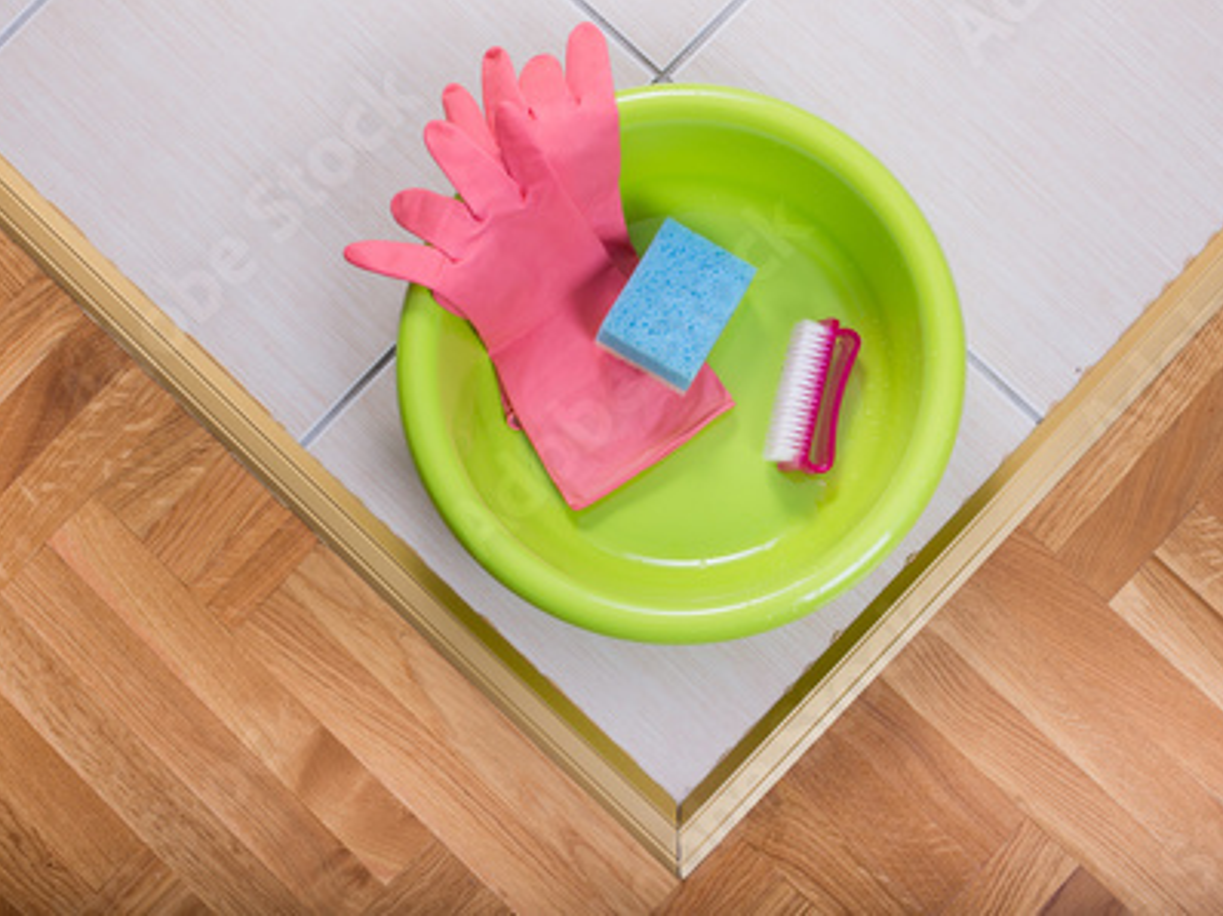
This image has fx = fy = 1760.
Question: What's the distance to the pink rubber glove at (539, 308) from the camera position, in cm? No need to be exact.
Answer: ~116 centimeters.

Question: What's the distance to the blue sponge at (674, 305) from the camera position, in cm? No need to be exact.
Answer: ~114 centimeters.

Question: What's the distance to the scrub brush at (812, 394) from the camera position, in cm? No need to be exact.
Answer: ~117 centimeters.

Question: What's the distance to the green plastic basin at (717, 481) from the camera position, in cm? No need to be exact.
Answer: ~120 centimeters.

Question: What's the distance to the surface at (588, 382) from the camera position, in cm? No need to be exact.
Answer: ~119 centimeters.

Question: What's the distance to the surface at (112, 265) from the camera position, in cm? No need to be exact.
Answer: ~130 centimeters.

